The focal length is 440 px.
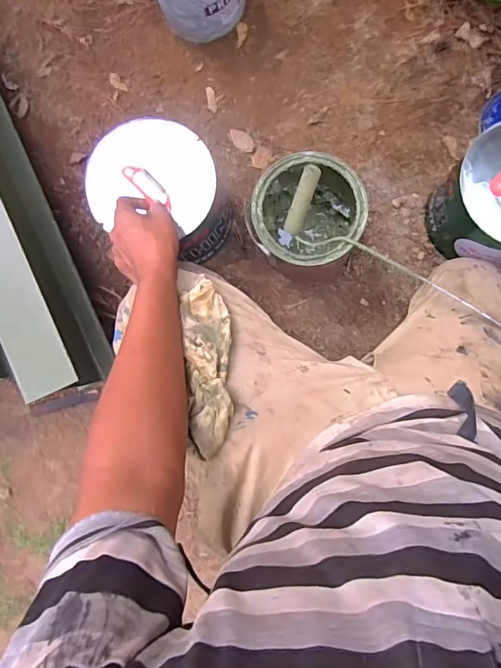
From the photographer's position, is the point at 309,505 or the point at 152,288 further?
the point at 152,288

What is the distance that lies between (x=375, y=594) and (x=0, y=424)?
80.5 cm

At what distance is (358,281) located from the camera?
798 mm

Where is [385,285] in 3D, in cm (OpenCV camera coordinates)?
(25.0, -9.0, 79.4)

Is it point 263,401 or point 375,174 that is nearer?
point 263,401

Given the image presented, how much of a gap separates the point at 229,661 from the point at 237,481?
0.266 metres

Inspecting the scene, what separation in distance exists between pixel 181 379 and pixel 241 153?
521 mm

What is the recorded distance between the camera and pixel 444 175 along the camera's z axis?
2.540 ft

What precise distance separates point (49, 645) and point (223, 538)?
260mm

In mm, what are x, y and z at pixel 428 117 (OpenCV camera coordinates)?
(331, -402, 773)

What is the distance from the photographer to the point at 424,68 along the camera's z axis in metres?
0.781

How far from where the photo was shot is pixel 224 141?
2.683 feet

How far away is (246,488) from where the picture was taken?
1.586 feet

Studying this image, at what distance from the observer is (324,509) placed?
0.352m

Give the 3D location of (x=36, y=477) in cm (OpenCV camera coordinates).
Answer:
(-38.4, 25.7, 86.2)

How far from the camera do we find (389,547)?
272 millimetres

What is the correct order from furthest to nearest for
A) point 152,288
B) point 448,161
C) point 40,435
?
1. point 40,435
2. point 448,161
3. point 152,288

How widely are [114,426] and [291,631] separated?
0.225 meters

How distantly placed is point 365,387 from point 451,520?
23.3cm

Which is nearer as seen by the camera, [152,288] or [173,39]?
[152,288]

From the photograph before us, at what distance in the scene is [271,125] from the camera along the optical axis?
31.70 inches

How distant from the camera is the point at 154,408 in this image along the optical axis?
415 mm

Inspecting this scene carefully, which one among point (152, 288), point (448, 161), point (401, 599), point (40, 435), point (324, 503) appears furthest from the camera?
point (40, 435)
